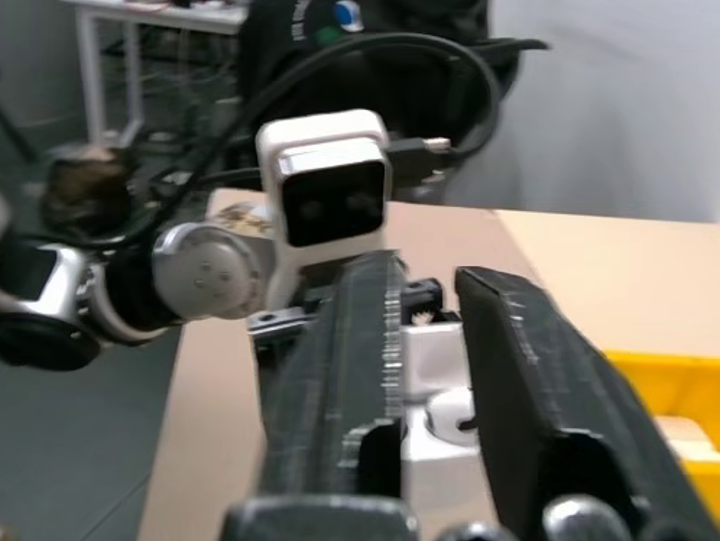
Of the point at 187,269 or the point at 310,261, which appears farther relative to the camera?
the point at 187,269

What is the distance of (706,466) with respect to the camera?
1.133 ft

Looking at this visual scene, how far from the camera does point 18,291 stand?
0.342 meters

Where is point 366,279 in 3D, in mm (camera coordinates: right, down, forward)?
(1, 1, 81)

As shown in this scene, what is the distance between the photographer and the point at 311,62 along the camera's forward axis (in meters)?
0.270

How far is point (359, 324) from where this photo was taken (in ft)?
0.237

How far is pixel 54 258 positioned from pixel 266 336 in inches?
8.38

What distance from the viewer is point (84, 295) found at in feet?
1.138

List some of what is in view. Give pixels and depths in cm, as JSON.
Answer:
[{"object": "person", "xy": [305, 5], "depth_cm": 107.9}]

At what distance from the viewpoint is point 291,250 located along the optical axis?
8.78 inches

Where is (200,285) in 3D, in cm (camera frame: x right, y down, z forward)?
(-8.7, 0.8, 31.9)

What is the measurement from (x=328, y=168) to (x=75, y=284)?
0.225m

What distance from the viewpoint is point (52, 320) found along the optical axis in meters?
0.341

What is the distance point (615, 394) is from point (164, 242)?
0.955 feet

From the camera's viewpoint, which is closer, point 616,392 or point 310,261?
point 616,392

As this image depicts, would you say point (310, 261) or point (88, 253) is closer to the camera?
point (310, 261)

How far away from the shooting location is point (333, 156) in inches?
7.88

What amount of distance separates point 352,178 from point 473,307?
4.87 inches
